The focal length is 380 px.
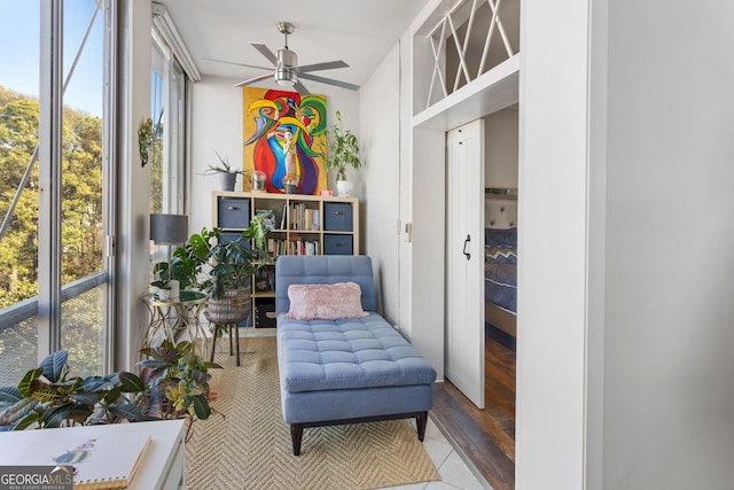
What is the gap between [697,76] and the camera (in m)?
1.26

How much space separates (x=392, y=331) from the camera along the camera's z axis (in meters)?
2.77

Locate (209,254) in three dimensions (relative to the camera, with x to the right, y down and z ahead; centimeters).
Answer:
(-128, 7, 309)

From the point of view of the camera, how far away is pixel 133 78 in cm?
226

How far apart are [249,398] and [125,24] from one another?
2.46m

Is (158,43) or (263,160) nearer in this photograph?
(158,43)

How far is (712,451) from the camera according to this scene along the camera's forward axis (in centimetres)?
133

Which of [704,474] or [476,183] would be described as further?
[476,183]

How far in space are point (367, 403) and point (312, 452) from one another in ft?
1.29

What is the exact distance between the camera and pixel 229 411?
2.44 metres

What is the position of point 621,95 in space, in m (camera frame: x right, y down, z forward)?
(0.78, -0.46, 1.16)

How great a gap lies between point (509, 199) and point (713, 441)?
3.44m

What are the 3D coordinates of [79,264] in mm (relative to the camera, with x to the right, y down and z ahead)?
(-1407, 96, 1861)

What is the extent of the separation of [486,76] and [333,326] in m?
1.97

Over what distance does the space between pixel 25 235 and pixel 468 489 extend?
2.12 meters

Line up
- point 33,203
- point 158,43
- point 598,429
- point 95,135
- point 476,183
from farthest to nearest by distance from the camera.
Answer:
point 158,43 > point 476,183 > point 95,135 > point 33,203 > point 598,429

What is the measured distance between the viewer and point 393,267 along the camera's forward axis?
11.1ft

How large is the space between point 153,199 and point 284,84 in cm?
142

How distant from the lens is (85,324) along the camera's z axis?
1957 millimetres

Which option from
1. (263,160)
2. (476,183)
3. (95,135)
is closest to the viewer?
(95,135)

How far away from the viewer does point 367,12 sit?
9.22 ft

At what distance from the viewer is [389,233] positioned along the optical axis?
3506 millimetres

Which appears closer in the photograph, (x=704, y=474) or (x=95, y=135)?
(x=704, y=474)
